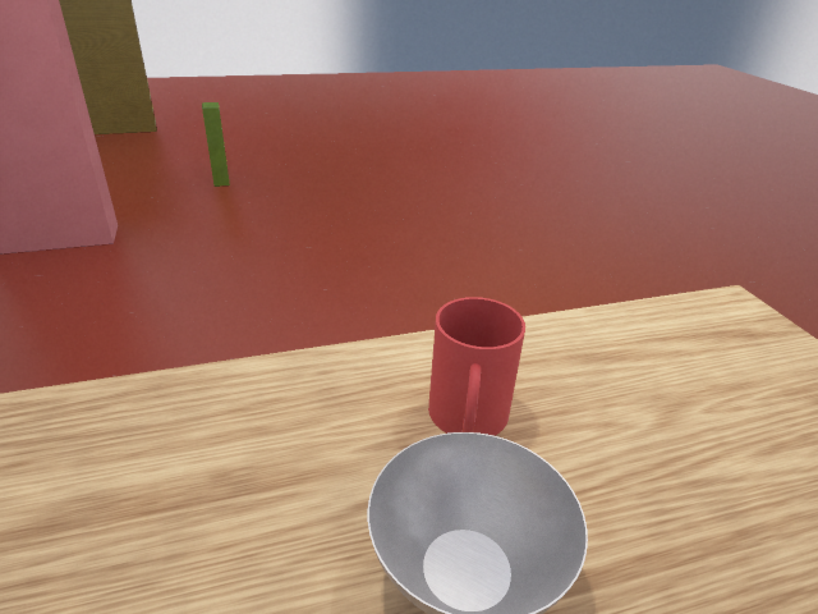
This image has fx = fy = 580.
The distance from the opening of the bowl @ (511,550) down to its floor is 69 millimetres.
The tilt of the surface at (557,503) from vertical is 23 degrees.
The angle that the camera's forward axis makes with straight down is 56 degrees.
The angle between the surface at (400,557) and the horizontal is 52 degrees.
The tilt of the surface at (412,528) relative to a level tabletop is 50 degrees.
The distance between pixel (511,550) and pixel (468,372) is 151 millimetres.
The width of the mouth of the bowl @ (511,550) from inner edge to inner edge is 153 millimetres.
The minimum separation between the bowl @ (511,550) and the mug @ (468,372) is 26 millimetres.
